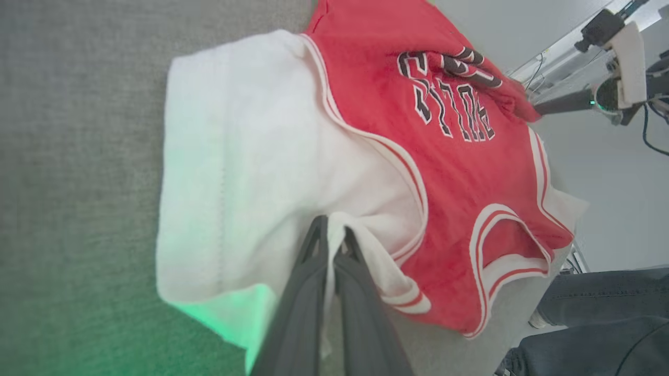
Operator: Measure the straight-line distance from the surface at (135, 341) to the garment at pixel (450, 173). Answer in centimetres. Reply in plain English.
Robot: distance from the surface at (135, 341) to the garment at pixel (450, 173) is roughly 18.0 centimetres
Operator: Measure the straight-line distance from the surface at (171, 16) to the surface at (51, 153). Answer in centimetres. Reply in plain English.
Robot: distance from the surface at (171, 16) to the surface at (51, 153) is roughly 7.8 centimetres
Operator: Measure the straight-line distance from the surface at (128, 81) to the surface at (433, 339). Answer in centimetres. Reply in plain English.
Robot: distance from the surface at (128, 81) to the surface at (433, 339) is roughly 19.7 centimetres
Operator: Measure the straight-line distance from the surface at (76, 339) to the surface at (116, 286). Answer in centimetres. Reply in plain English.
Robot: distance from the surface at (76, 339) to the surface at (116, 286) is roughly 1.7 centimetres
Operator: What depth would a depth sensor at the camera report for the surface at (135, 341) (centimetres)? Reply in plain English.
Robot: Looking through the camera, the surface at (135, 341) is about 7.6 centimetres away.
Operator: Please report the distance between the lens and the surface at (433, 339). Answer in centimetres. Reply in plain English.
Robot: The camera depth at the surface at (433, 339) is 14.8 centimetres.
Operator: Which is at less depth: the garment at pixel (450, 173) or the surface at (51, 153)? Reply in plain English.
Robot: Of the garment at pixel (450, 173) and the surface at (51, 153), the camera is closer to the surface at (51, 153).
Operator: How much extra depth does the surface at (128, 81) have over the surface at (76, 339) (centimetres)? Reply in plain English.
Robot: How much farther the surface at (128, 81) is than the surface at (76, 339) from the camera: 2.7 centimetres.
